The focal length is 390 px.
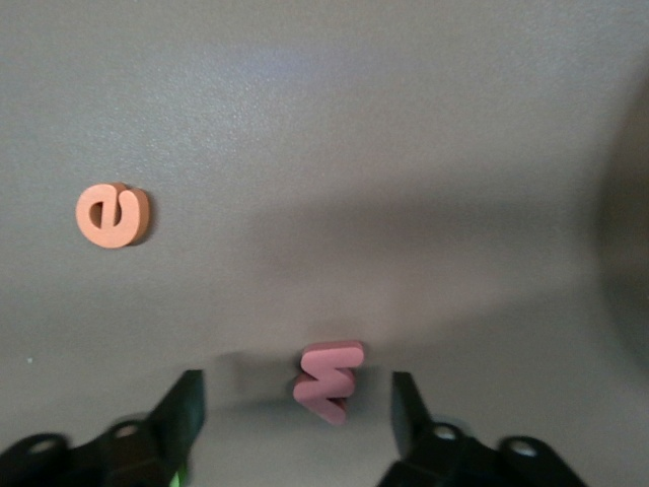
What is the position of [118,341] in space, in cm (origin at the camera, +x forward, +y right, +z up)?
(17.0, -9.1, -4.2)

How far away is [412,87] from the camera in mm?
147

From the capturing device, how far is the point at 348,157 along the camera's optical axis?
0.499 ft

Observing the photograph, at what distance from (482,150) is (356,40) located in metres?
0.06

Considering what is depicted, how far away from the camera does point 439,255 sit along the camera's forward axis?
0.16 meters

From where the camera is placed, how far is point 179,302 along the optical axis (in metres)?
0.17

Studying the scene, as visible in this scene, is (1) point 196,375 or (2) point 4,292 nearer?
(1) point 196,375

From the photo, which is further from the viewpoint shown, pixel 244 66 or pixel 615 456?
pixel 615 456

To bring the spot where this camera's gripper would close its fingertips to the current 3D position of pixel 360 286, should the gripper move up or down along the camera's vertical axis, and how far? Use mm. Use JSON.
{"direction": "up", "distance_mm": 43}

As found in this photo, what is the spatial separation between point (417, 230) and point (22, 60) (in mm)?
168

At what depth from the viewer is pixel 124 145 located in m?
0.15

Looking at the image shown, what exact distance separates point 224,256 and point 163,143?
0.166 feet

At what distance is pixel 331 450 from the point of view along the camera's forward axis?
6.88 inches

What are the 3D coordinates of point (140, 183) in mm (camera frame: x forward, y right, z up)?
(158, -75, 25)

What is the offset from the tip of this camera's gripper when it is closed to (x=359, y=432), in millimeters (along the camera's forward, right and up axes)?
(9, 25, -23)

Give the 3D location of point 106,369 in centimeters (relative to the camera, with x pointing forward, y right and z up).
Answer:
(17.2, -9.7, -5.5)

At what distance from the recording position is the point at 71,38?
0.490 ft

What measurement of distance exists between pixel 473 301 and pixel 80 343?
0.17 metres

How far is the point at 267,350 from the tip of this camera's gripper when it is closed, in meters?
0.02

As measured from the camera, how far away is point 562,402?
0.544 feet

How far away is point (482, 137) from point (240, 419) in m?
0.15

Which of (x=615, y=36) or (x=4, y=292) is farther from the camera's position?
(x=4, y=292)

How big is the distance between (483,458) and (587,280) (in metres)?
0.09

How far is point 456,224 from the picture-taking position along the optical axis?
0.15 meters

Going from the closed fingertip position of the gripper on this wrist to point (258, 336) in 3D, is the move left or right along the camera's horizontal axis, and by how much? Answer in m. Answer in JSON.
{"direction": "left", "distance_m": 0.018}
